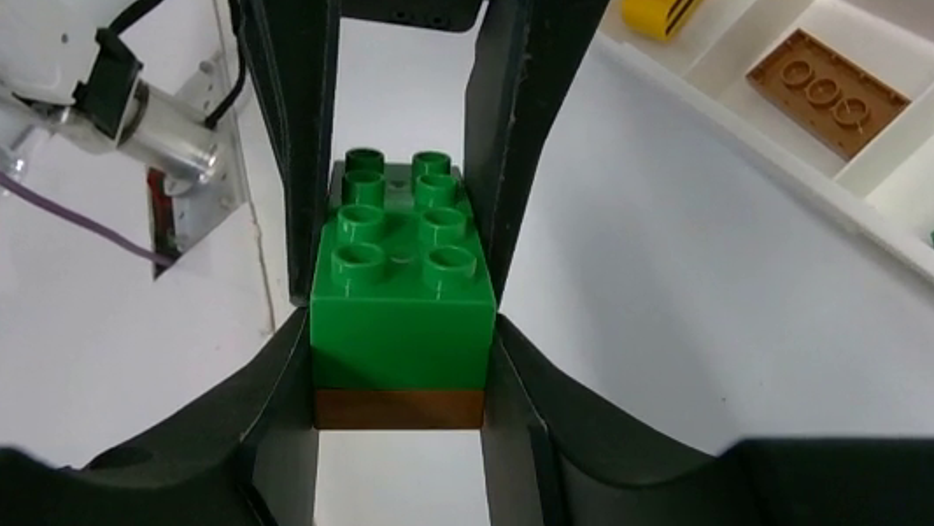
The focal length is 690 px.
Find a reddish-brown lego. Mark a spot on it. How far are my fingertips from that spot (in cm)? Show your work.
Where the fingertips would meet: at (401, 331), depth ≈ 14.9 cm
Reddish-brown lego: at (831, 99), depth ≈ 30.1 cm
Forward = object depth - fingertip depth = 30.1 - 14.9 = 15.2 cm
Right of the fingertips ≈ 18.7 cm
Down from the fingertips ≈ -8.0 cm
Distance = sqrt(forward^2 + right^2 + down^2) = sqrt(15.2^2 + 18.7^2 + (-8.0)^2) = 25.4 cm
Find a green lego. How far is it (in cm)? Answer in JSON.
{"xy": [403, 293], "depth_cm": 11.7}
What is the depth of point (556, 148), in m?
0.403
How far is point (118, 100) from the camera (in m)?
0.538
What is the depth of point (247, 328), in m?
0.515
